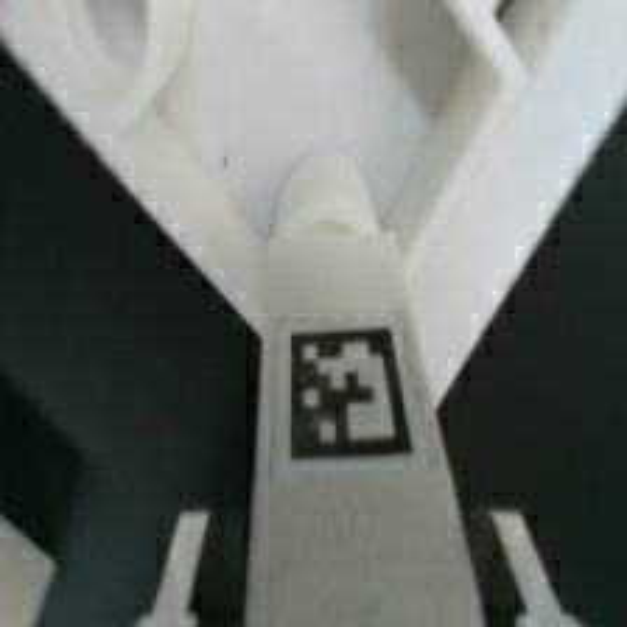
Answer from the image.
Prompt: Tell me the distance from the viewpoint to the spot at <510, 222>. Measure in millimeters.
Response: 111mm

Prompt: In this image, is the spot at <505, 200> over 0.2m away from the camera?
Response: nope

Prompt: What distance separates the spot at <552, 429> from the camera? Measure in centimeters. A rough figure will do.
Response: 16cm

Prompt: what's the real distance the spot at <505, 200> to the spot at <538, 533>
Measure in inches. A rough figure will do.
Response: 4in

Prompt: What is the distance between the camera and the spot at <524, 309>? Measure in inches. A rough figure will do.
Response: 6in

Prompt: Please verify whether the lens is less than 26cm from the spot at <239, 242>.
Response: yep

